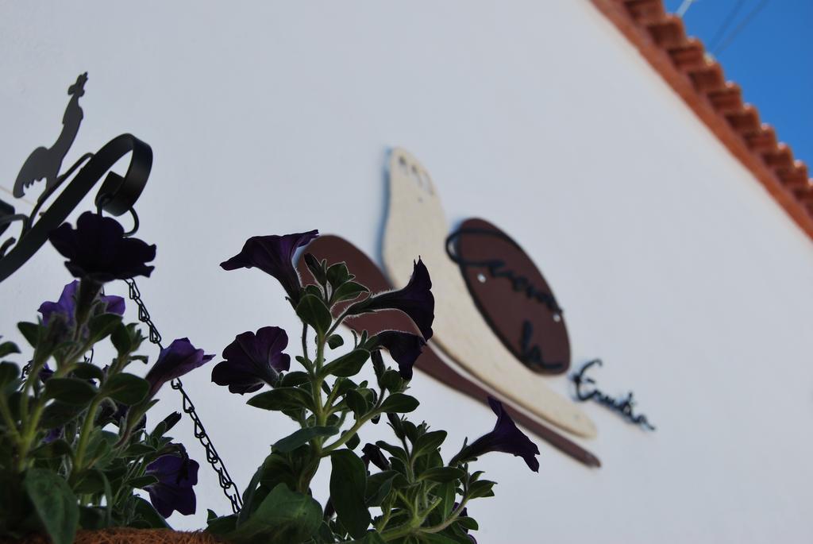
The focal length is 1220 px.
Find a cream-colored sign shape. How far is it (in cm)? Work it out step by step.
Position in the image: (454, 298)
Edges: (391, 154), (586, 437)
Apparent size = √((586 − 391)² + (437 − 154)²) = 344 px
True size ≈ 82.3 cm
Distance = focal length × true size ÷ apparent size = 1220 × 82.3 ÷ 344 = 291.9 cm
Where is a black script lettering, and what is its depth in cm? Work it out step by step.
Position in the image: (606, 399)
Edges: (573, 374), (654, 430)
Apparent size = √((654 − 573)² + (430 − 374)²) = 98 px
True size ≈ 26.6 cm
Distance = focal length × true size ÷ apparent size = 1220 × 26.6 ÷ 98 = 331.1 cm
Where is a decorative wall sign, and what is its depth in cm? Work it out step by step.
Position in the image: (429, 354)
Edges: (309, 244), (599, 464)
Apparent size = √((599 − 309)² + (464 − 244)²) = 364 px
True size ≈ 79.7 cm
Distance = focal length × true size ÷ apparent size = 1220 × 79.7 ÷ 364 = 267.1 cm
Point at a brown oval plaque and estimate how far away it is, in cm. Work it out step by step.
Position in the image: (511, 295)
Edges: (464, 222), (562, 372)
Apparent size = √((562 − 464)² + (372 − 222)²) = 179 px
True size ≈ 46.2 cm
Distance = focal length × true size ÷ apparent size = 1220 × 46.2 ÷ 179 = 314.9 cm
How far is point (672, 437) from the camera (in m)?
3.49
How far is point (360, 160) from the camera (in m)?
2.85
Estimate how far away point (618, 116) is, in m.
4.25
